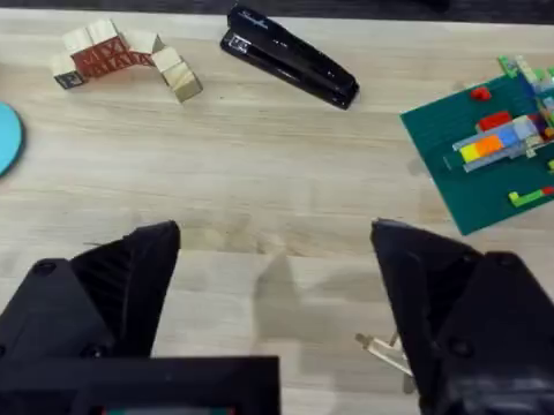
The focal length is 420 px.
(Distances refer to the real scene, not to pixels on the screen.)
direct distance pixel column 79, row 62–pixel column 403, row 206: 416 mm
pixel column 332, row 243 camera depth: 475 mm
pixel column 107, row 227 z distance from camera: 488 mm
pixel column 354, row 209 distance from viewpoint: 484 mm
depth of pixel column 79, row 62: 496 mm
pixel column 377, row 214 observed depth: 481 mm
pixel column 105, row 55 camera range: 504 mm
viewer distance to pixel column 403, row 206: 483 mm
